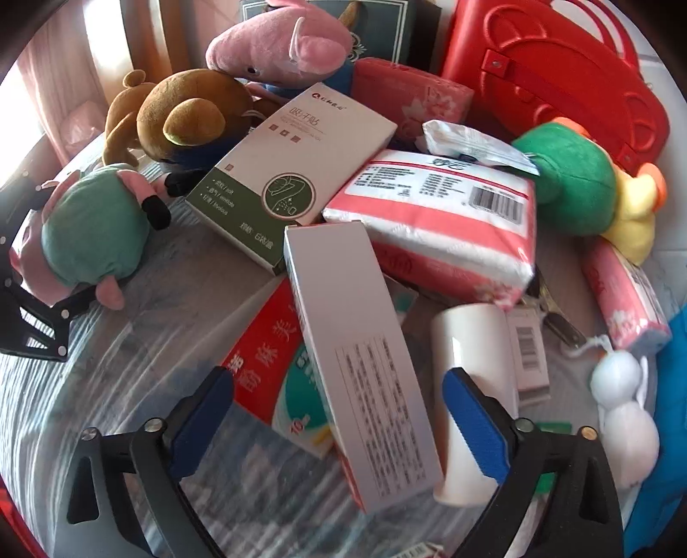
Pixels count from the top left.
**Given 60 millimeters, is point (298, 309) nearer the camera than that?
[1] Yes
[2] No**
2

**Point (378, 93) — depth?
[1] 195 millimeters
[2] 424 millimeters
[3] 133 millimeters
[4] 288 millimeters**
1

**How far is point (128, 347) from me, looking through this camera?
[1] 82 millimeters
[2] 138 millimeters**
2

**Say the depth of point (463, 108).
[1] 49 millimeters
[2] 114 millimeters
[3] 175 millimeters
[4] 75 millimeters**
3

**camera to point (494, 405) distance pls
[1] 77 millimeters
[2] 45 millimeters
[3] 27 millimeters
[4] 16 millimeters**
1

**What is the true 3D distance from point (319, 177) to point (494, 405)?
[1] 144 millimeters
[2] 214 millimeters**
1

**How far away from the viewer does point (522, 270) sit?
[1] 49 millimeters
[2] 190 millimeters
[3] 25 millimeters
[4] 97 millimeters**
4

